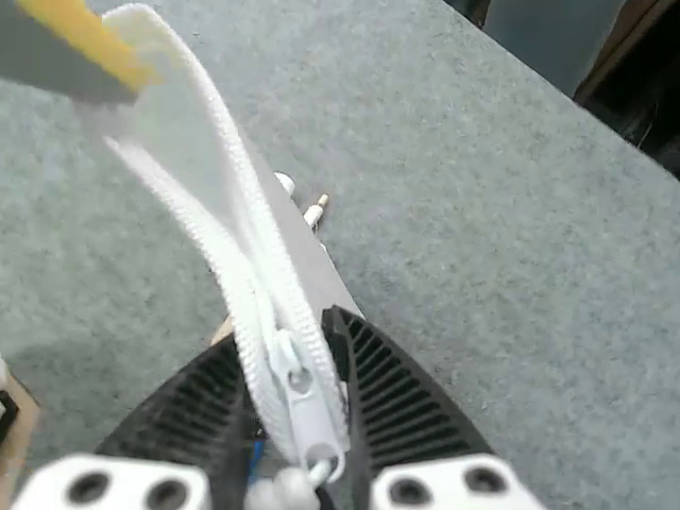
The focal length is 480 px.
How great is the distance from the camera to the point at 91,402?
280mm

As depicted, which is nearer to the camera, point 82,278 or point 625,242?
point 82,278

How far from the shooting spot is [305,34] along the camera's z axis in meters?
0.457

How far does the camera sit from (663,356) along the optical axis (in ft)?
1.193

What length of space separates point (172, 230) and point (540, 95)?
372 millimetres

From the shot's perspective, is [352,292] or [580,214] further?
[580,214]

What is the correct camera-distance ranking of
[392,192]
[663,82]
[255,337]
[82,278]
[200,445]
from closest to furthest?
[200,445] → [255,337] → [82,278] → [392,192] → [663,82]

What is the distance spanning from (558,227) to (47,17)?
1.289 feet

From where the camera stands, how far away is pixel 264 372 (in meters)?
0.106

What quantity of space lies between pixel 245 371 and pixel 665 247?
435mm

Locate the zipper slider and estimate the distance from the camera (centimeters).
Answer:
[303, 408], 10.8 centimeters

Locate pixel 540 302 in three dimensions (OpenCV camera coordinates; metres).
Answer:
(0.156, 0.040, 0.366)

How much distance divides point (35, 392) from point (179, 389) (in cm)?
23.5

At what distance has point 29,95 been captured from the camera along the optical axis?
0.368 meters

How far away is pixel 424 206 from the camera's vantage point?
38.8cm

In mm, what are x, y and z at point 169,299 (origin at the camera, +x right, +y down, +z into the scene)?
(-107, 32, 315)

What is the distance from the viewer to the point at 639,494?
311mm

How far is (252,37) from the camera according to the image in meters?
0.442
